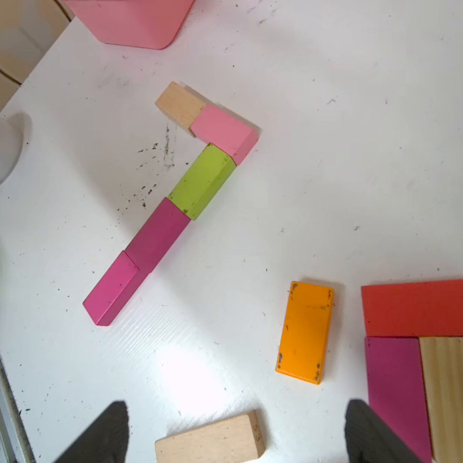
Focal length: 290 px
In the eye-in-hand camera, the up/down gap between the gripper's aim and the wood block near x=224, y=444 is 10.0 cm down.
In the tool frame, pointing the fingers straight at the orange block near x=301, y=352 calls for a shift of 4.5 cm to the right and 4.7 cm down.
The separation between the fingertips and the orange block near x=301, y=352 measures 10.2 cm.
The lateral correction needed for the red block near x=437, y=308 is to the right.
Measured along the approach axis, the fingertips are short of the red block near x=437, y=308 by 7.4 cm.
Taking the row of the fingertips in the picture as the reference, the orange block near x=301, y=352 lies above it.
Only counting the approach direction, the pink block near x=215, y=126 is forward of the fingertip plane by 21.9 cm.
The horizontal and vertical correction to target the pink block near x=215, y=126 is 1.5 cm to the left and 6.8 cm up.
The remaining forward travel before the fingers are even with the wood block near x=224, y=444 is 5.6 cm.
